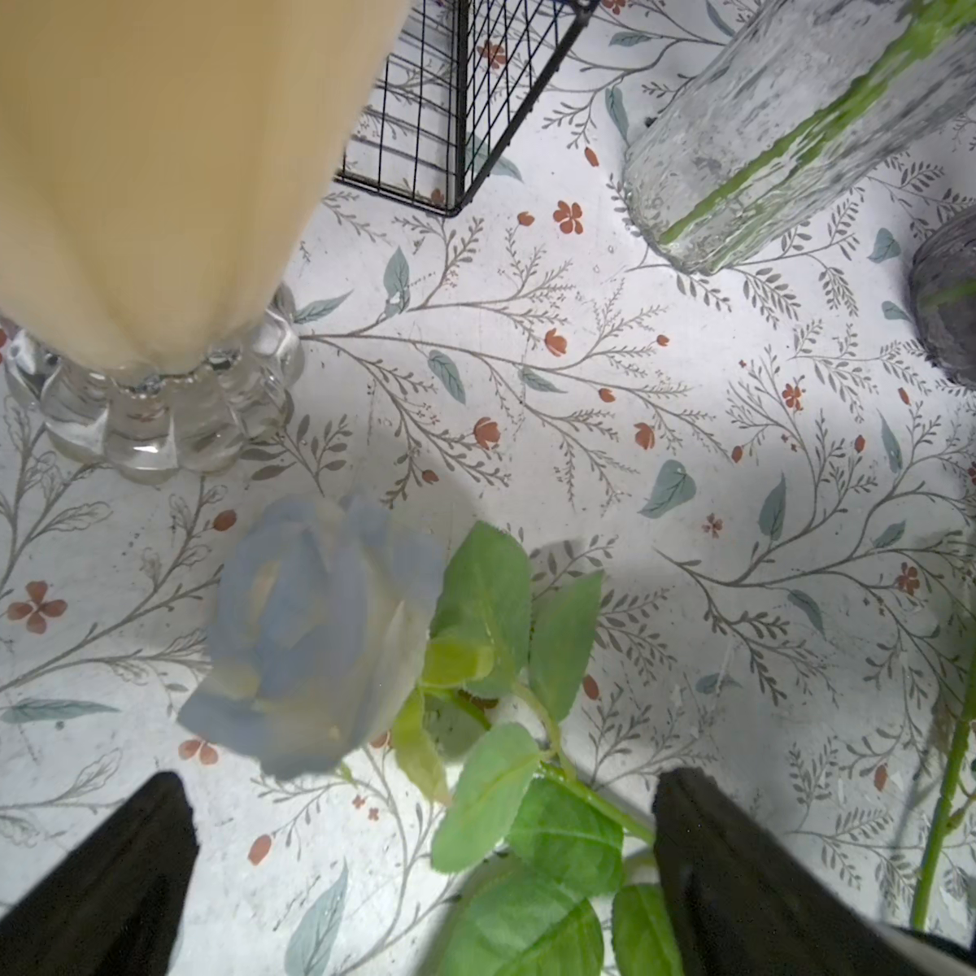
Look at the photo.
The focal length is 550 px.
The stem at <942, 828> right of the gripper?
yes
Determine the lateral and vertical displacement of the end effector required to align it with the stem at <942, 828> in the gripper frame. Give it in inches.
Shift 9.3 in right and 6.0 in down.
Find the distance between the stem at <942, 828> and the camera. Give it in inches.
9.7 in, roughly.
